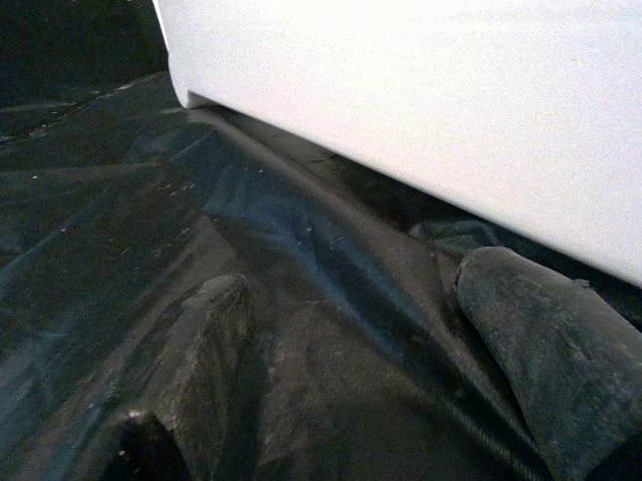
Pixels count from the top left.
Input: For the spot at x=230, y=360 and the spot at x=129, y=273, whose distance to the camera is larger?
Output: spot at x=129, y=273
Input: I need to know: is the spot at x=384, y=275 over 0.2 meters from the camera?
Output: No
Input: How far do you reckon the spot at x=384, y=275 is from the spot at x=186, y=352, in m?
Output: 0.072
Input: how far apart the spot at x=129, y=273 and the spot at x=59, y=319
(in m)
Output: 0.027
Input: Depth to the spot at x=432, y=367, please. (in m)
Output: 0.094
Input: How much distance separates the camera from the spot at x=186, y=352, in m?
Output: 0.066
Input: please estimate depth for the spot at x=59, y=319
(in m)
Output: 0.135
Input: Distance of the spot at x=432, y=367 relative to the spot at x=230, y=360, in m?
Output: 0.046
